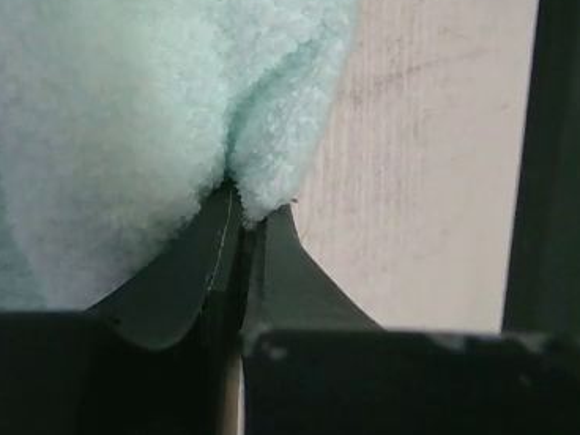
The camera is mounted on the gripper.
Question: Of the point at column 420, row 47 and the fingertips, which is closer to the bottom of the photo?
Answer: The fingertips are nearer the bottom of the photo than the point at column 420, row 47.

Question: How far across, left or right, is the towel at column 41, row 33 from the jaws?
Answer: Probably 3.6 cm to the left.

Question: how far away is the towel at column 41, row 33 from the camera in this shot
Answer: Approximately 11.1 cm.

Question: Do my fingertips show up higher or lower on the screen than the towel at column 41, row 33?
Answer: The fingertips are lower in the photo.

